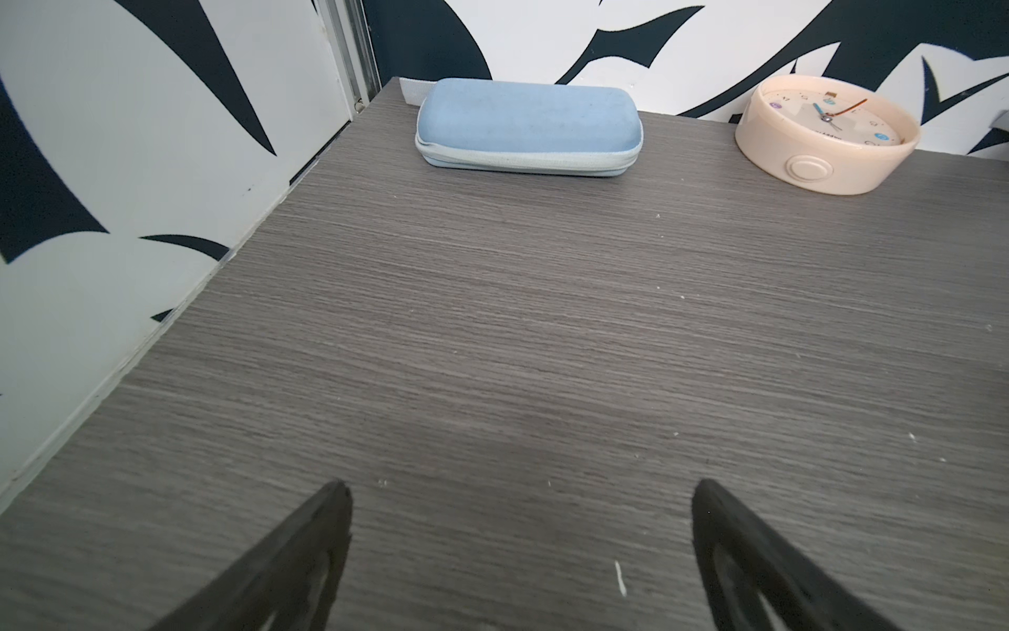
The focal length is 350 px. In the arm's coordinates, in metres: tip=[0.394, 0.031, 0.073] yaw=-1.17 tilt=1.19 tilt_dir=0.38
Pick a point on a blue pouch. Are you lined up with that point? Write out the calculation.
Blue pouch: at (488, 125)
Going straight down, the gripper lands at: (500, 553)
Error right in the picture ≈ -0.011 m
Error up in the picture ≈ 0.258 m
Picture right, in the arm's axes = (cos(yaw), sin(yaw)) = (cos(-1.17), sin(-1.17)) = (0.390, -0.921)
Picture up, in the arm's axes = (-sin(yaw), cos(yaw)) = (0.921, 0.390)
Move = error right × picture right + error up × picture up = -0.011 × (0.390, -0.921) + 0.258 × (0.921, 0.390) = (0.233, 0.111) m
Target = tip + move = (0.394, 0.031) + (0.233, 0.111) = (0.627, 0.142) m
Length of the move = √(0.233² + 0.111²) = 0.258 m
Lined up (within 0.02 m)? 0.258 ≥ 0.02, so no
